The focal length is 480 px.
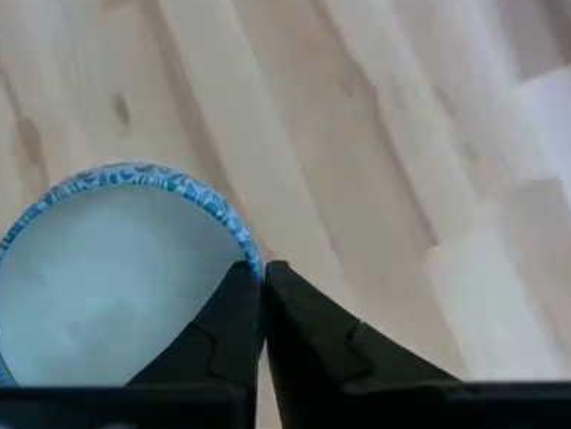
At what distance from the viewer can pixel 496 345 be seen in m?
0.289

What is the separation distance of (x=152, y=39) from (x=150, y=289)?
247mm

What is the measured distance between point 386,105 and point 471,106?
0.049 m

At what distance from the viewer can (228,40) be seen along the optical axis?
0.304 m

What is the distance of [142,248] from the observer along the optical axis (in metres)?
0.104

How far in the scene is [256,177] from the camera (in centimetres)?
29.8

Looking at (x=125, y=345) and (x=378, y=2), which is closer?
(x=125, y=345)

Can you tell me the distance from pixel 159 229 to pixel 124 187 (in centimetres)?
1.2

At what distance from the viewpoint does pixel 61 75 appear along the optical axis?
0.306m

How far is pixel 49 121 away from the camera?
0.304m

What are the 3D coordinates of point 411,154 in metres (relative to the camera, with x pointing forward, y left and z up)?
(0.297, -0.073, 0.036)

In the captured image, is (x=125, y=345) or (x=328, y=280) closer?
(x=125, y=345)

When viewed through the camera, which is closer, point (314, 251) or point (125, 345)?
point (125, 345)

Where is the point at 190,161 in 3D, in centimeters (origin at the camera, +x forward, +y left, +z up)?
(30.0, 6.1, 3.4)

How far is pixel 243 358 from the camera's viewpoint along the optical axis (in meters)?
0.065

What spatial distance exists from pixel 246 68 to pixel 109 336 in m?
0.233

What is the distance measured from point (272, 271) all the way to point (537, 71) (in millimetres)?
266

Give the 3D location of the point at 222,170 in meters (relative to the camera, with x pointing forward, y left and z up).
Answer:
(0.299, 0.040, 0.028)

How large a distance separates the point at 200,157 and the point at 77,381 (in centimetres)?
21.3

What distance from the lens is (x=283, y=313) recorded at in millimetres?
84

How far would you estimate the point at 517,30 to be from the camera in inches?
11.79
